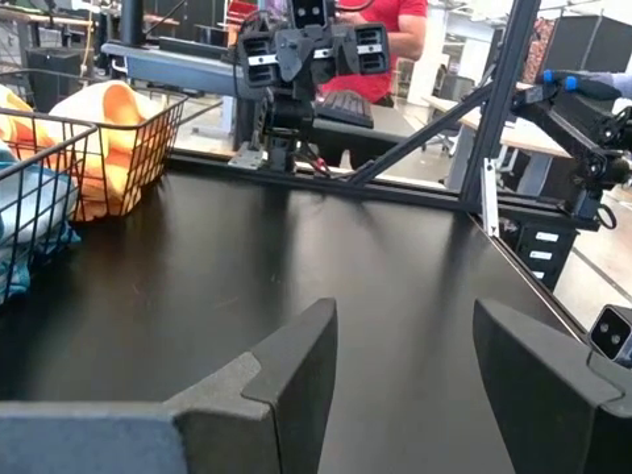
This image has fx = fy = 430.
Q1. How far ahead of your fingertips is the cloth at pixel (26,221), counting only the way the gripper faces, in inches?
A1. About 8.7 inches.

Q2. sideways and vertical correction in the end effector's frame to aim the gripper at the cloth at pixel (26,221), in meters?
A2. Left by 0.280 meters and down by 0.044 meters.

